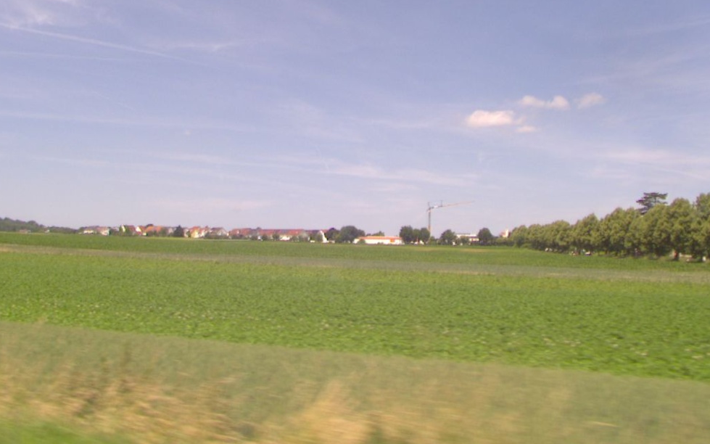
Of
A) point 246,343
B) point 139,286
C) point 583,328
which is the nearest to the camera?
point 246,343

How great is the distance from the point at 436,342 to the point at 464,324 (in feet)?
17.0

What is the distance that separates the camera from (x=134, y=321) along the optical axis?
77.9 ft

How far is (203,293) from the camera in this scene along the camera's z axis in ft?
119

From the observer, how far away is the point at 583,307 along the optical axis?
35197 mm

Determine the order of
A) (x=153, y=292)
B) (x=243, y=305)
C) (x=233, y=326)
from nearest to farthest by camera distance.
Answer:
1. (x=233, y=326)
2. (x=243, y=305)
3. (x=153, y=292)

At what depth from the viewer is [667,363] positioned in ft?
60.5

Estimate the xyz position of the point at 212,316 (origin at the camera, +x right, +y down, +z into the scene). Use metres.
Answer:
(-5.29, 3.33, 25.85)

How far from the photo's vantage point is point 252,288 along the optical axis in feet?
133

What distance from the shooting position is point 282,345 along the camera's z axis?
19835 mm

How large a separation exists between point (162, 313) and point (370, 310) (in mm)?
8996

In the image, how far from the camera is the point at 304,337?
21496mm

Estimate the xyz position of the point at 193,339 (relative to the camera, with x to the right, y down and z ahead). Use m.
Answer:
(-4.30, 3.01, 18.72)

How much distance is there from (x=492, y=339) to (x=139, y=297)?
1821 cm

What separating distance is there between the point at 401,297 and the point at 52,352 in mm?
25131

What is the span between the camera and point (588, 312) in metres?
31.6

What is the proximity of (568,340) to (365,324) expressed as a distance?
722 cm

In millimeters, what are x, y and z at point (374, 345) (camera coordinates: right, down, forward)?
(504, 3275, 19773)

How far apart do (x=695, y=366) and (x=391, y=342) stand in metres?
7.79

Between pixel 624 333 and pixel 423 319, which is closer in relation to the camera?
pixel 624 333

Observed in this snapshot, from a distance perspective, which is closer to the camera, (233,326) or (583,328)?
(233,326)

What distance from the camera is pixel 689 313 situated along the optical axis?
34.5 m

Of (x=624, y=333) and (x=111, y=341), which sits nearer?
(x=111, y=341)
